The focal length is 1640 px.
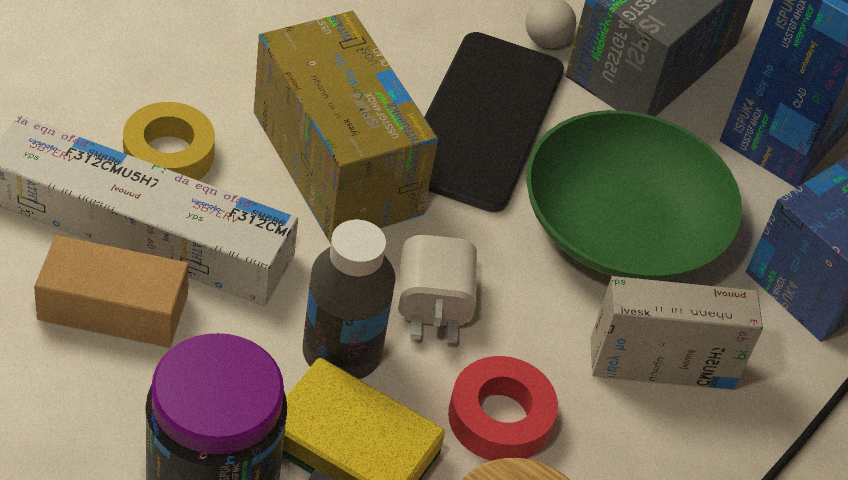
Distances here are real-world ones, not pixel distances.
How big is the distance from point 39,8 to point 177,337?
29.6cm

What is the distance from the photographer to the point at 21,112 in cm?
106.9

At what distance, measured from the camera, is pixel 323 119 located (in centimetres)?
99.8

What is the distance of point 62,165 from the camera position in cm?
99.6

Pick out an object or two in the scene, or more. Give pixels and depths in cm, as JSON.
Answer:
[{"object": "phone", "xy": [488, 118], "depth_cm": 110.8}, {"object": "charger", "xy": [437, 283], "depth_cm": 97.7}]

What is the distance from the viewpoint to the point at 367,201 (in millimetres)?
1015

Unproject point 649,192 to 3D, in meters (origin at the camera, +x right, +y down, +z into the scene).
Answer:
(0.150, -0.032, 1.089)

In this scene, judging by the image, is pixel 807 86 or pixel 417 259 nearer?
pixel 417 259

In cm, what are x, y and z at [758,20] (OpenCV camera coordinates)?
(24.9, -16.3, 122.1)

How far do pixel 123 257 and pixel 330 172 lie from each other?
0.439ft

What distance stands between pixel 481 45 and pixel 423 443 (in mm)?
348

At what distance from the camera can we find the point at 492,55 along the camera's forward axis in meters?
1.15

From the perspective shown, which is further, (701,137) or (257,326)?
(701,137)

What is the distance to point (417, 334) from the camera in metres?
0.98

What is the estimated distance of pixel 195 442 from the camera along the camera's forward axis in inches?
32.05

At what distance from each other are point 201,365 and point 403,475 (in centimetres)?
13.7

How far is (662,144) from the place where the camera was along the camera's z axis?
3.589 feet

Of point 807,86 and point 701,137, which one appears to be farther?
point 701,137
